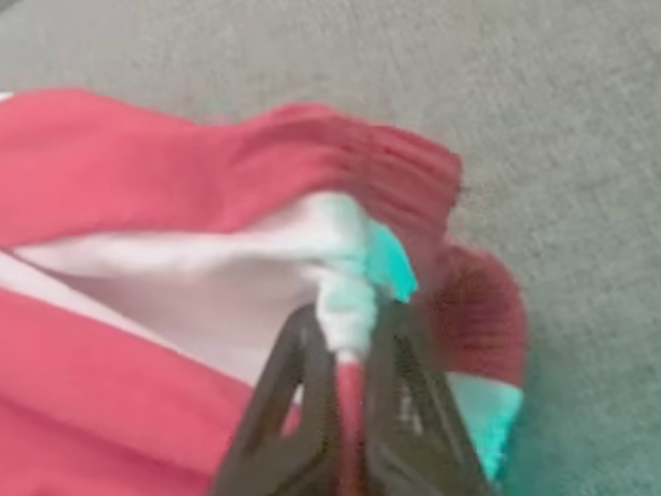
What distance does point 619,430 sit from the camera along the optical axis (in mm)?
120

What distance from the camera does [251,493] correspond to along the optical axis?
0.245ft

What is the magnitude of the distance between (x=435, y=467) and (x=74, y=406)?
3.09 inches

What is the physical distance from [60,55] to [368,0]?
0.114 m

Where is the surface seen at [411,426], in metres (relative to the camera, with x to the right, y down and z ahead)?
(0.008, 0.018, 0.084)

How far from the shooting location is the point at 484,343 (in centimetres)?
12.1

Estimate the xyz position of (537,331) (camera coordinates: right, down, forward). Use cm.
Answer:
(3.3, 1.3, 13.3)

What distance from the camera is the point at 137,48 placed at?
9.65 inches

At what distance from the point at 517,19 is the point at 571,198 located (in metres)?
0.051

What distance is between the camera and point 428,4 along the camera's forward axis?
0.631ft

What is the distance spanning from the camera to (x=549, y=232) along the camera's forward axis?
0.143 meters

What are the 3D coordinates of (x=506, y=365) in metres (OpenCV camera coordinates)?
(0.026, 0.017, 0.123)

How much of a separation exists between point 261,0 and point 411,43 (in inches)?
2.34

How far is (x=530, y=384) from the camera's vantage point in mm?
129

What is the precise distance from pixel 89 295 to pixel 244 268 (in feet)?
0.123

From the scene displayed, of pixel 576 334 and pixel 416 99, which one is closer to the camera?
pixel 576 334

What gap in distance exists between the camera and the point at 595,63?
0.523 ft

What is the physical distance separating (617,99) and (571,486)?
7.2 centimetres

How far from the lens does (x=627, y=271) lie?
0.132m

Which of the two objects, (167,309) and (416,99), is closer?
(167,309)
